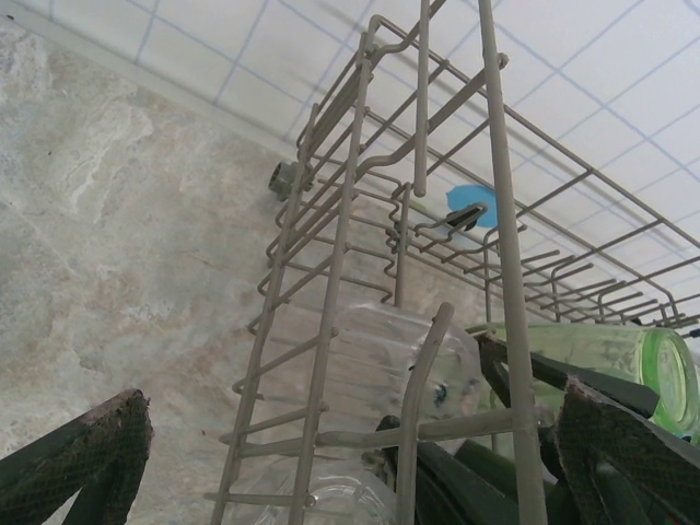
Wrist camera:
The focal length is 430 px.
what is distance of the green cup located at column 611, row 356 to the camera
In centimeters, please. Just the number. 25.3
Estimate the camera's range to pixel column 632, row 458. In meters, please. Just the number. 0.071
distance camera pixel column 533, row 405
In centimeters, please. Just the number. 8.6
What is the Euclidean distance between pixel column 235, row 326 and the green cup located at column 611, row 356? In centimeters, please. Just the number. 24.7
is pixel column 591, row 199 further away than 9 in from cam yes
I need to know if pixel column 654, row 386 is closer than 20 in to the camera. yes
